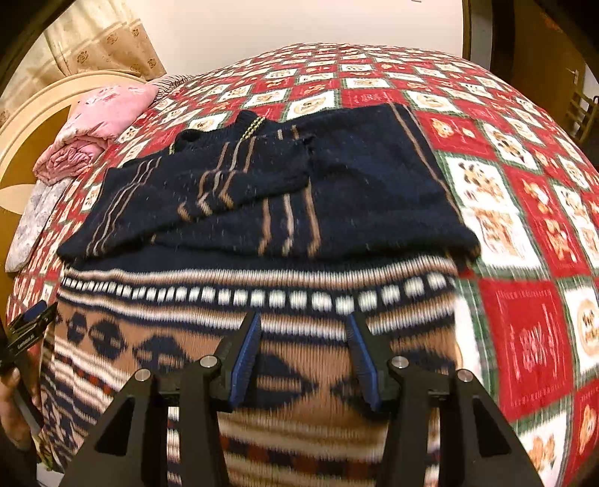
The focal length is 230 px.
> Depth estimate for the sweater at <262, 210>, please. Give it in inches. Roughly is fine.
7 in.
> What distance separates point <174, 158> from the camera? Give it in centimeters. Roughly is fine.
25 cm.
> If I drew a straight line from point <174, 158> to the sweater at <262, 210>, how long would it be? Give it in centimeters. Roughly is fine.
18 cm.
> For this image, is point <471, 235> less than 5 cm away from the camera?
No.
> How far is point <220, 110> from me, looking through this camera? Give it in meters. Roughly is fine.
0.36 m.
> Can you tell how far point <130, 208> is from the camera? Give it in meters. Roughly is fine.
0.21 m.
